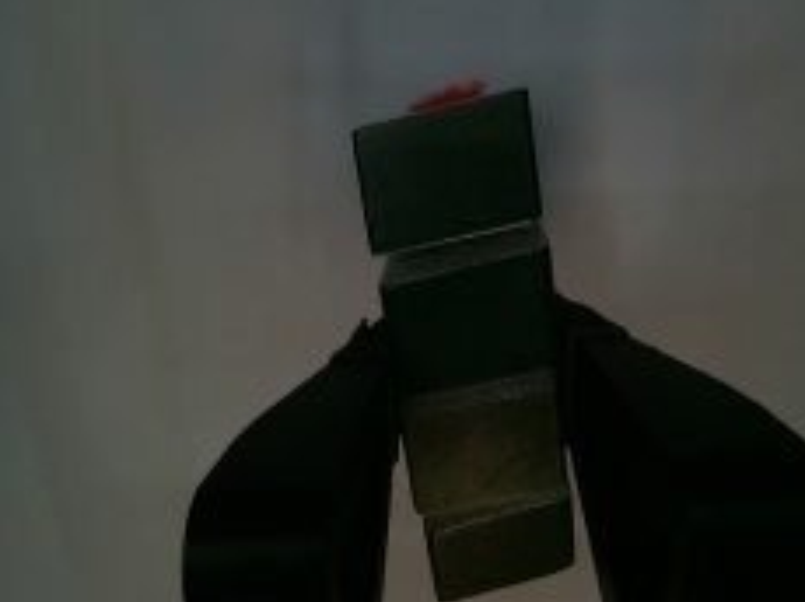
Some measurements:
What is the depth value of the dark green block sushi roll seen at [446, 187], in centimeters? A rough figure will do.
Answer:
~11 centimeters
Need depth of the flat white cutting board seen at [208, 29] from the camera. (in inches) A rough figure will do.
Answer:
~7 inches
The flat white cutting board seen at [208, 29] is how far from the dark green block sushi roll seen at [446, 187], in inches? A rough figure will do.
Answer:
~4 inches
